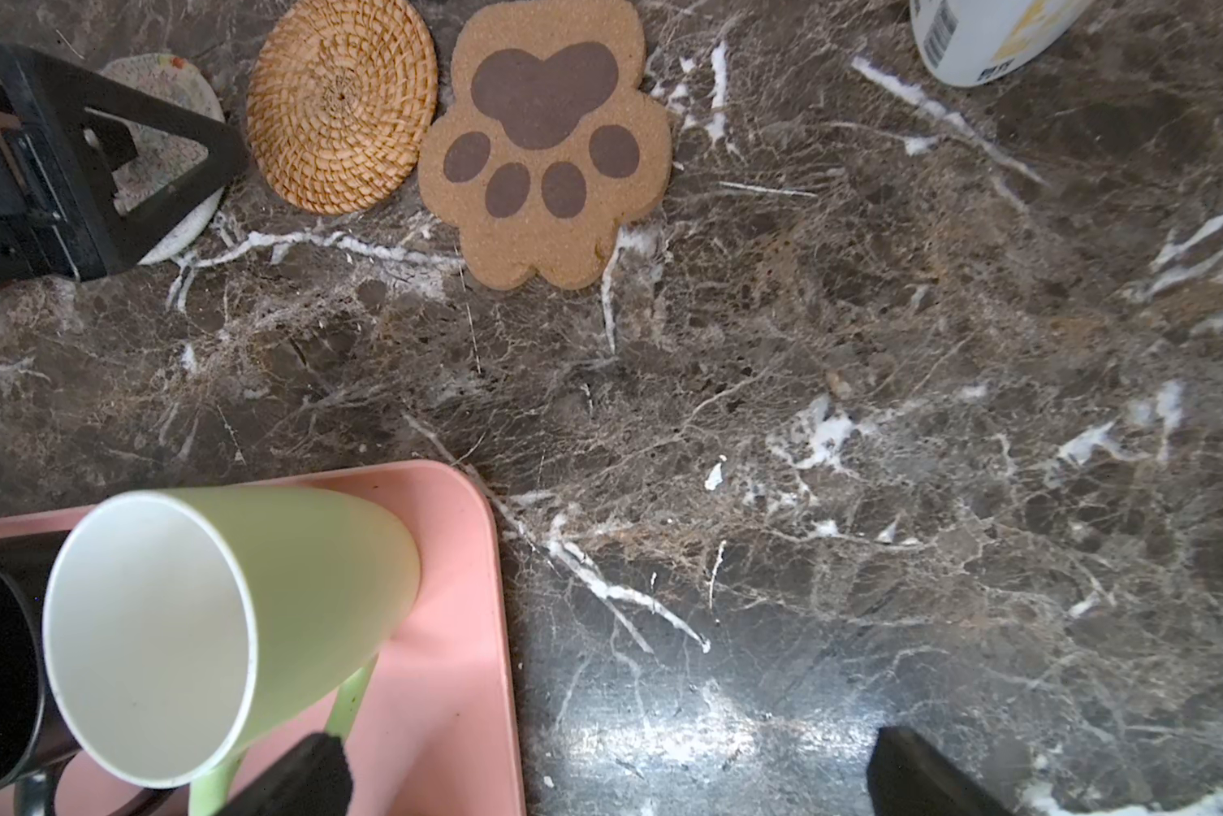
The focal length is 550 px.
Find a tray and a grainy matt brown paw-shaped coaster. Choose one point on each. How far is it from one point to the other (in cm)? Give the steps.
Tray: pixel (434, 762), depth ~ 25.5 cm
Grainy matt brown paw-shaped coaster: pixel (547, 149), depth ~ 24.3 cm
Offset in the image plane ~ 26.6 cm
Depth offset = 25.5 - 24.3 = 1.2 cm
Distance = sqrt(offset in the image plane**2 + depth offset**2) = sqrt(26.6**2 + 1.2**2) = 26.6 cm
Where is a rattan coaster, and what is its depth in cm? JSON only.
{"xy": [342, 98], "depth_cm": 26.8}
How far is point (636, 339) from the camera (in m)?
0.239
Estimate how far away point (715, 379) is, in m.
0.231
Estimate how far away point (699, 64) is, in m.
0.233
